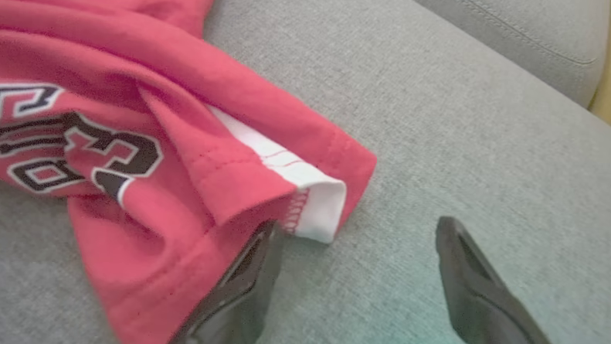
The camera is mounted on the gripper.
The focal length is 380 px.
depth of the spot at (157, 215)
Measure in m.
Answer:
0.104 meters
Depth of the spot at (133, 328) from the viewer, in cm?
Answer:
9.7 centimeters
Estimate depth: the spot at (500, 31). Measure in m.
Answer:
0.386 meters
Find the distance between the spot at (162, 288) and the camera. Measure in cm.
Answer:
9.7 centimeters
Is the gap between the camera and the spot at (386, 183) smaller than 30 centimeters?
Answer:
yep
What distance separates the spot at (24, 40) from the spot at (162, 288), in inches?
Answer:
2.9 inches
